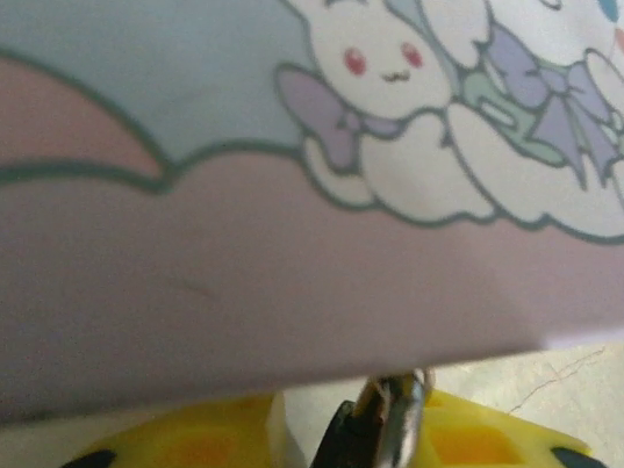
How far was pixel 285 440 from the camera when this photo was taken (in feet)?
0.318

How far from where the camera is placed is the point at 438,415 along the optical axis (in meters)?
0.072

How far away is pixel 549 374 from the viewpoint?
0.142 meters

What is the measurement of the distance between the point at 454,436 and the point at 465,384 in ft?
0.194

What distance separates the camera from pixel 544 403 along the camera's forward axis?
0.137 metres

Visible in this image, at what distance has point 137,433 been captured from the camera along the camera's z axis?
68 mm

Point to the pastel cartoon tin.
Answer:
[309, 184]

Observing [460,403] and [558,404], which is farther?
[558,404]

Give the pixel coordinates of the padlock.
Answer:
[393,433]

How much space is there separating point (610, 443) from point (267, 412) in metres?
0.135

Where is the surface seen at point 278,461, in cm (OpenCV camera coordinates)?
(-0.6, 4.0, 8.0)

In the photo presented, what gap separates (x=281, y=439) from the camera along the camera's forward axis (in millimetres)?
84

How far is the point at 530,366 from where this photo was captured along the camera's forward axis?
0.139 meters

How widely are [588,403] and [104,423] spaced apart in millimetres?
146

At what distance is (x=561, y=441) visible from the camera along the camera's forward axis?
0.064 m

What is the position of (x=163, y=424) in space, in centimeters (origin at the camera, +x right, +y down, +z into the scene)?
(-2.3, 2.9, 7.1)
